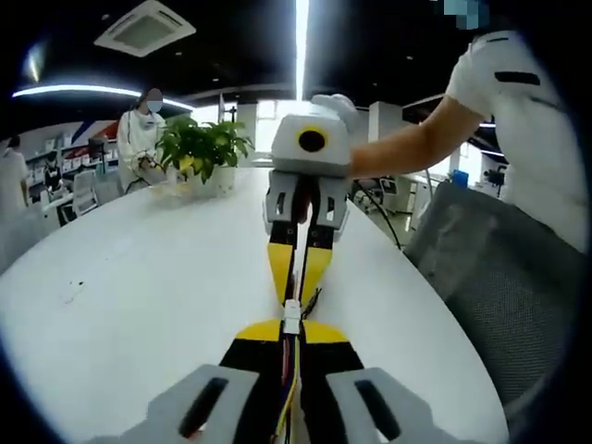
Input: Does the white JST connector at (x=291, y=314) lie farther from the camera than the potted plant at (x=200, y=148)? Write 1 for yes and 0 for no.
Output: 0
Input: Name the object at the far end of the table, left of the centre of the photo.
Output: a leafy potted plant
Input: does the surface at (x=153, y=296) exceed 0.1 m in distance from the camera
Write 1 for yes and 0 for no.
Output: 1
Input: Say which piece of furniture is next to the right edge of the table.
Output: a mesh-backed chair
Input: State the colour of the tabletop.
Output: white
